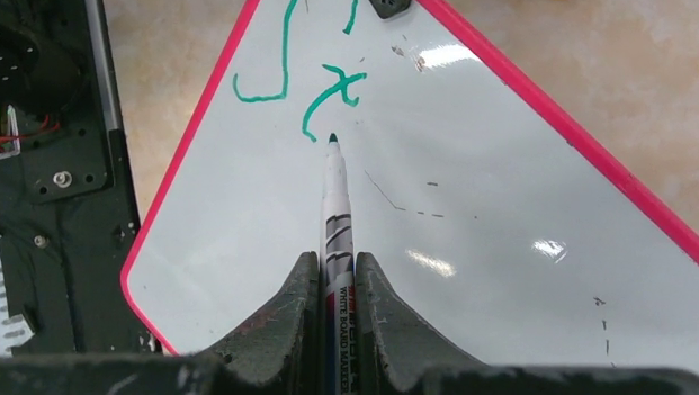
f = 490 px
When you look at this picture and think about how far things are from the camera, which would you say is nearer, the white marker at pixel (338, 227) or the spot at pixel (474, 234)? It's the white marker at pixel (338, 227).
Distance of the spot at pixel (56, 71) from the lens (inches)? Somewhere near 14.5 in.
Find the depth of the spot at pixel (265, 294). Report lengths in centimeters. I'd say 26.8 cm.
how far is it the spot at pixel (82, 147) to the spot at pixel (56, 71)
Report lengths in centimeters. Roughly 6.4 cm in a straight line.
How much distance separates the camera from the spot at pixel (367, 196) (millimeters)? The camera is 211 mm from the spot at pixel (367, 196).
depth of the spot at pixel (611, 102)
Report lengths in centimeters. Approximately 37.9 cm.
